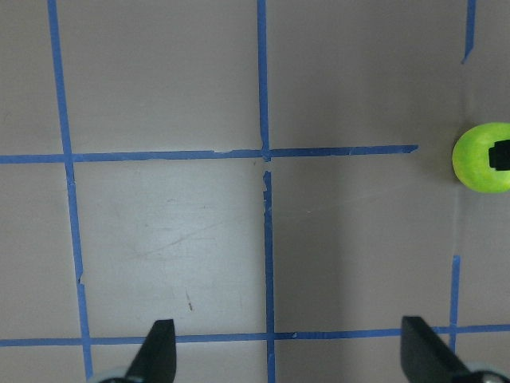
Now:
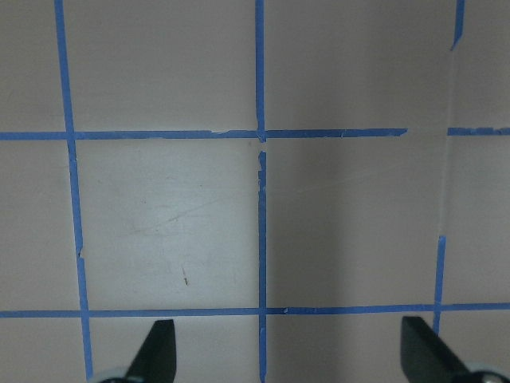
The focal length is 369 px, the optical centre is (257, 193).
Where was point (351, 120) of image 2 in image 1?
[359, 137]
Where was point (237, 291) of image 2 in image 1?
[244, 316]
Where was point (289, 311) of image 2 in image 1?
[298, 336]
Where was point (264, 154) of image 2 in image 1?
[269, 174]
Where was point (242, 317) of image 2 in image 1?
[249, 342]
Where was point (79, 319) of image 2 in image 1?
[80, 347]
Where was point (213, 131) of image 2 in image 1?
[215, 151]
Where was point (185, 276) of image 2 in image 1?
[189, 301]
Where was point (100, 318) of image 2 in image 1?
[101, 346]
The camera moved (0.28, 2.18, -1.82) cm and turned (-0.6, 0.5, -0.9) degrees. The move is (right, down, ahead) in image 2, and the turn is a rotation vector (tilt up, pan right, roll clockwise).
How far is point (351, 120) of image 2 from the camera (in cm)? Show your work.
Same point in image 1: (359, 137)
Lens distortion: small
Without the rotation = (359, 137) rotated by (0.6, -0.5, 0.9) degrees = (357, 135)
Disparity in y = 135 − 120 = 15 px
Pixels from centre = 135 − 193 = -58 px
Depth = (focal length × move down − pixels from centre × move ahead) / disparity = (369 × 2.18 − (-58) × (-1.82)) / 15 = (804.42 − 105.56) / 15 = 698.86 / 15 = 46.6 cm
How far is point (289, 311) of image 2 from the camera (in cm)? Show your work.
Same point in image 1: (298, 336)
Lens distortion: small
Without the rotation = (298, 336) rotated by (0.6, -0.5, 0.9) degrees = (292, 332)
Disparity in y = 332 − 311 = 21 px
Pixels from centre = 332 − 193 = 139 px
Depth = (focal length × move down − pixels from centre × move ahead) / disparity = (369 × 2.18 − 139 × (-1.82)) / 21 = (804.42 − (-252.98)) / 21 = 1057.4 / 21 = 50.4 cm
